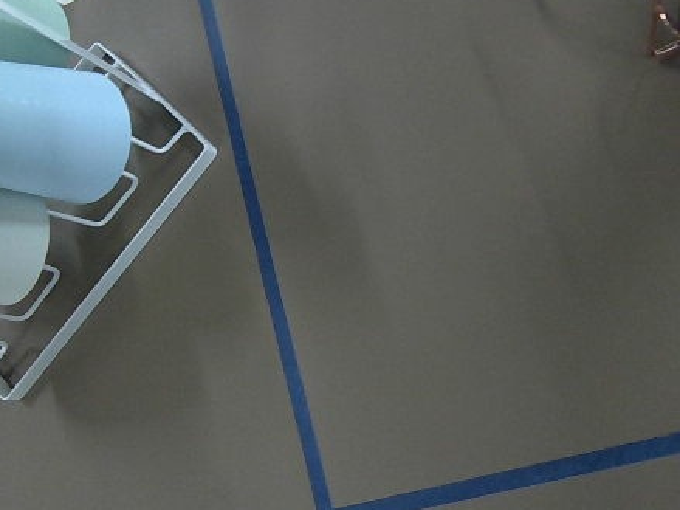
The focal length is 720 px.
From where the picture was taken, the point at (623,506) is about 366mm away.
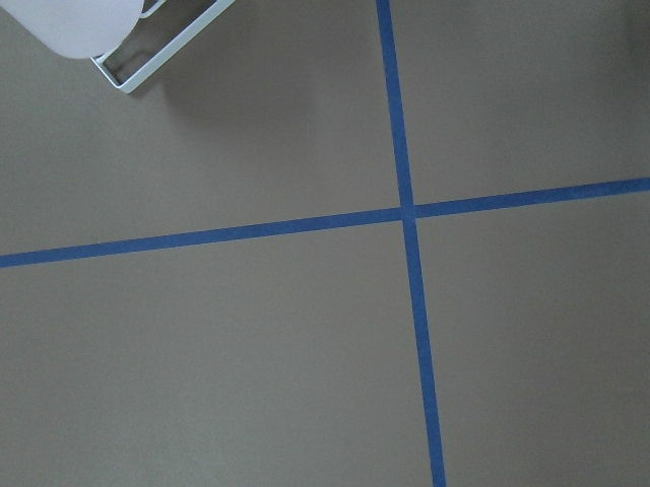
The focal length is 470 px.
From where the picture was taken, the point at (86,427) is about 388mm away.
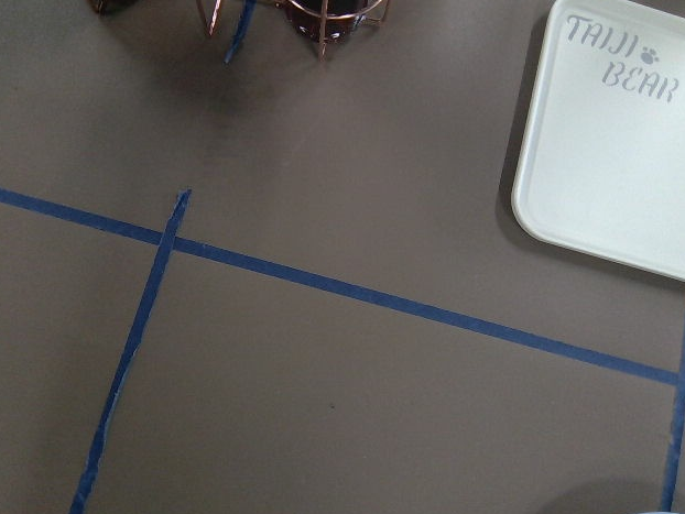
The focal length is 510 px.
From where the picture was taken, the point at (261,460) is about 352mm away.
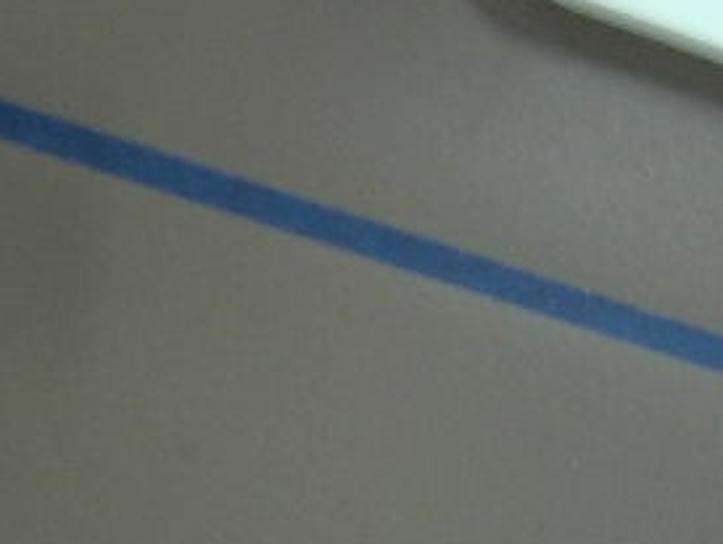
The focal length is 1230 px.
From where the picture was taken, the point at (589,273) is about 342mm away.
